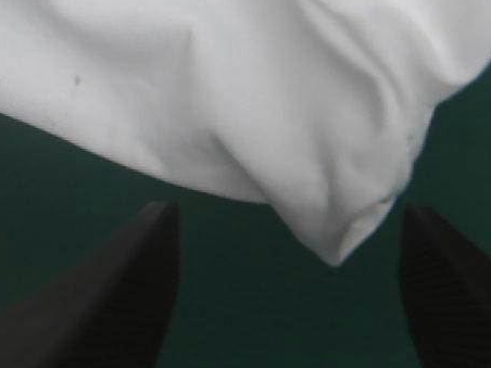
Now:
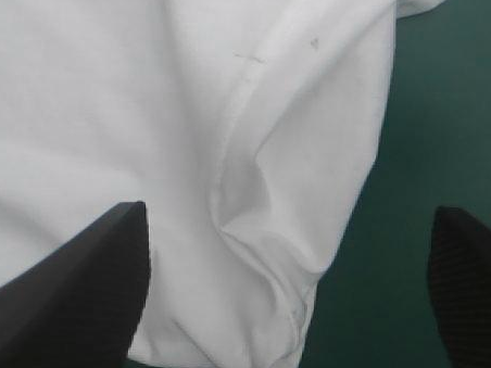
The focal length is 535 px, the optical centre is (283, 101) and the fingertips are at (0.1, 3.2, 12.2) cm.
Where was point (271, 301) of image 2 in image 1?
[374, 115]
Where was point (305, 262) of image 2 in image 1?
[438, 64]
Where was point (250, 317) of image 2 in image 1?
[335, 139]
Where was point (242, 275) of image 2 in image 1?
[328, 72]
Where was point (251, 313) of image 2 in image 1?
[338, 133]
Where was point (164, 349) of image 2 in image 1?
[195, 169]
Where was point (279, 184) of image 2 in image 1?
out of view
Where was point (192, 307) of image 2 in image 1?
[240, 118]
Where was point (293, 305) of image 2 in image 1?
[411, 125]
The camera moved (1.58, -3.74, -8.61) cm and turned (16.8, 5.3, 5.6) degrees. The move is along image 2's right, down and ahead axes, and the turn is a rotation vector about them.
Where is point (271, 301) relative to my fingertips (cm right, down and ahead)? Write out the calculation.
Match in image 1: (374, 115)
Lens distortion: small
Without the rotation = (374, 115) rotated by (-16.8, -5.3, -5.6) degrees = (336, 270)
Disparity in x = 336 - 271 = 65 px
Pixels from centre = 336 - 283 = 53 px
Depth = (focal length * move right - pixels from centre * move ahead) / disparity = (535 * 1.58 - 53 * (-8.61)) / 65 = (845.3 - (-456.33)) / 65 = 1301.63 / 65 = 20.0 cm
Right of the camera = (x - centre x) * depth / focal length = (271 - 283) * 20.0 / 535 = -0.4 cm
Down from the camera = (y - centre y) * depth / focal length = (301 - 101) * 20.0 / 535 = 7.5 cm
From the fingertips = (right, down, depth) - fingertips = (-0.4, 7.5, 20.0) - (0.1, 3.2, 12.2) = (-0.5, 4.3, 7.8) cm
Between the fingers? no
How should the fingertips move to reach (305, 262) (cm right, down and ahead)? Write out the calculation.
Match in image 1: (438, 64)
Lens distortion: small
Without the rotation = (438, 64) rotated by (-16.8, -5.3, -5.6) degrees = (391, 209)
Disparity in x = 391 - 305 = 86 px
Pixels from centre = 391 - 283 = 108 px
Depth = (focal length * move right - pixels from centre * move ahead) / disparity = (535 * 1.58 - 108 * (-8.61)) / 86 = (845.3 - (-929.88)) / 86 = 1775.18 / 86 = 20.6 cm
Right of the camera = (x - centre x) * depth / focal length = (305 - 283) * 20.6 / 535 = 0.8 cm
Down from the camera = (y - centre y) * depth / focal length = (262 - 101) * 20.6 / 535 = 6.2 cm
From the fingertips = (right, down, depth) - fingertips = (0.8, 6.2, 20.6) - (0.1, 3.2, 12.2) = (0.7, 3.0, 8.4) cm
Between the fingers? no
